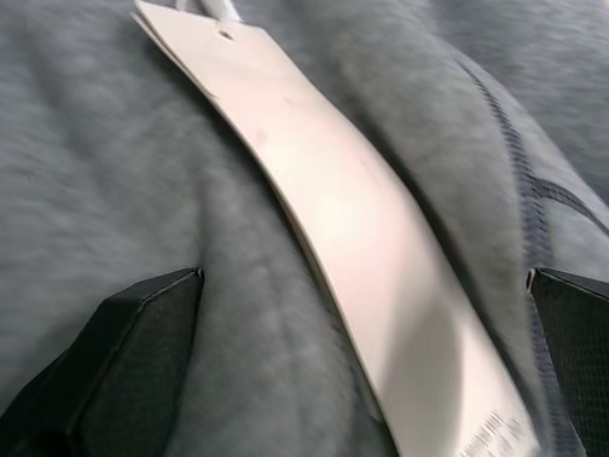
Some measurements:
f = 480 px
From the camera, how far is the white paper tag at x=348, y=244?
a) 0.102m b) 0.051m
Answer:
a) 0.102m
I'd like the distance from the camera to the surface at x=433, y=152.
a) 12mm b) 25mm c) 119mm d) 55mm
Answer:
c) 119mm
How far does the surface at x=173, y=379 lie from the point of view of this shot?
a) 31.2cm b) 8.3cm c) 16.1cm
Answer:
b) 8.3cm
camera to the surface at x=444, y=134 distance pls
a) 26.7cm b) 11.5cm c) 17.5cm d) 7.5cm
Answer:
b) 11.5cm
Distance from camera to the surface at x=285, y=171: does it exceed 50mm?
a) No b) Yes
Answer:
b) Yes
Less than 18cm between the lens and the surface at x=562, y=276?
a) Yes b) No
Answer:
a) Yes
